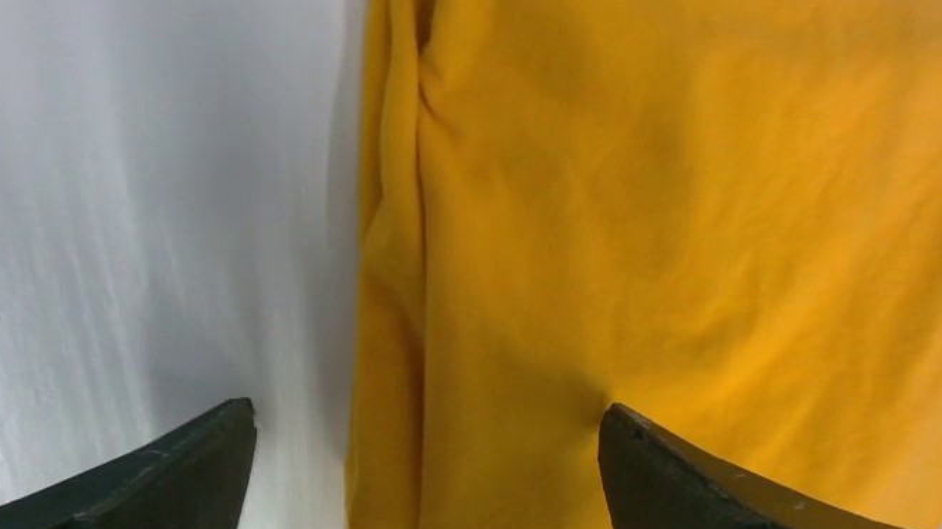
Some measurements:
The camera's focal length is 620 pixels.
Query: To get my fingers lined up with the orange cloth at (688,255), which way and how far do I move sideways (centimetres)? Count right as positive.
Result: +6.9
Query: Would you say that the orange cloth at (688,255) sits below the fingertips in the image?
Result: no
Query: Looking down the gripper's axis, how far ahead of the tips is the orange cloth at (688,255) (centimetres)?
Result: 3.6
